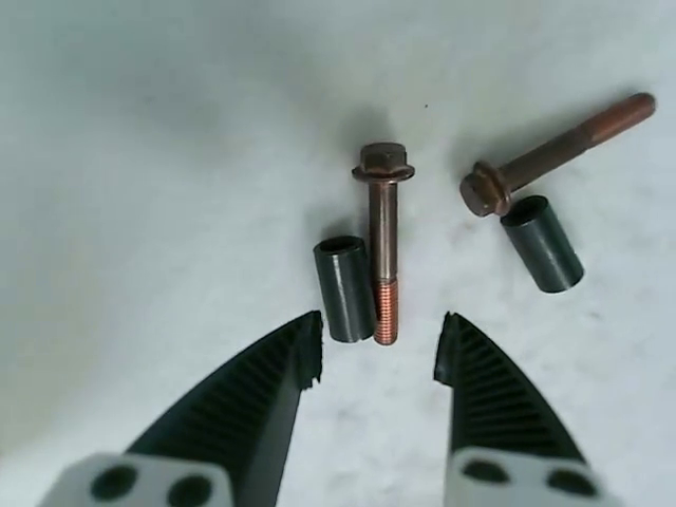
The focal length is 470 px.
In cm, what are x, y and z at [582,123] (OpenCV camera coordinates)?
(8.3, -4.6, 16.9)

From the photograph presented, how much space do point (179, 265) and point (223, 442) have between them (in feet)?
0.288

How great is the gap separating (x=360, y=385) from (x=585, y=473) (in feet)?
0.394

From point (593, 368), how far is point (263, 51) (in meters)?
0.186

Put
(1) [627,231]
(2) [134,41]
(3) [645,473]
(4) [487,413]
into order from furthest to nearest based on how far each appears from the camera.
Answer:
(3) [645,473] → (1) [627,231] → (2) [134,41] → (4) [487,413]

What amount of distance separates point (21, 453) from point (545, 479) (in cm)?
17.6

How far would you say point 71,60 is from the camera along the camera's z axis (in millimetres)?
136

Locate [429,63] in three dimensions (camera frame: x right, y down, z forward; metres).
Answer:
(0.027, -0.063, 0.158)

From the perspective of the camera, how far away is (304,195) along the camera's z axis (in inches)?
6.40

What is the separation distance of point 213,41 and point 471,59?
83 mm

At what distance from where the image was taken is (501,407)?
94mm

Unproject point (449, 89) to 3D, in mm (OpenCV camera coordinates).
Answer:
(34, -56, 162)

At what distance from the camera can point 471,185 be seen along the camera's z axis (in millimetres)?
162

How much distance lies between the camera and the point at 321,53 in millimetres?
150

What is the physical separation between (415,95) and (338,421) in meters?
0.129

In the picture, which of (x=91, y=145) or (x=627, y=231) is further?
(x=627, y=231)

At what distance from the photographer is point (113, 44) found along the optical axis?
0.449ft

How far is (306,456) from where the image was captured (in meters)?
0.196

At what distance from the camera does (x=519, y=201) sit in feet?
0.581

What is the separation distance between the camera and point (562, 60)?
16.7cm

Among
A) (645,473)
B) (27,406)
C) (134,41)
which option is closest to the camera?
(134,41)

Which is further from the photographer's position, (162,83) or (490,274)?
(490,274)
